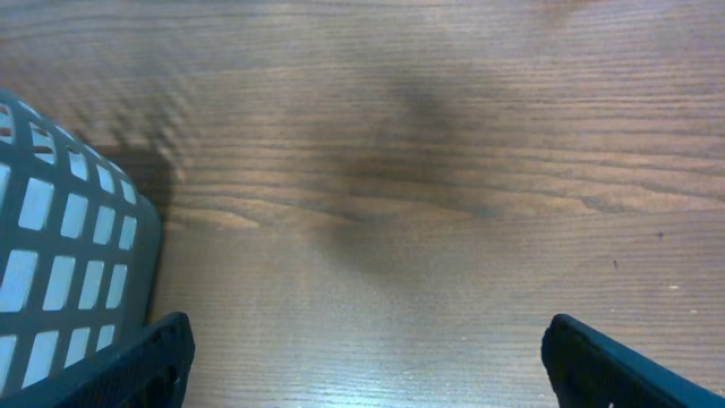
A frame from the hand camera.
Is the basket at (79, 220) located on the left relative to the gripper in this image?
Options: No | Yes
Yes
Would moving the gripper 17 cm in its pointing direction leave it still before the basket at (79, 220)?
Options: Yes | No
No
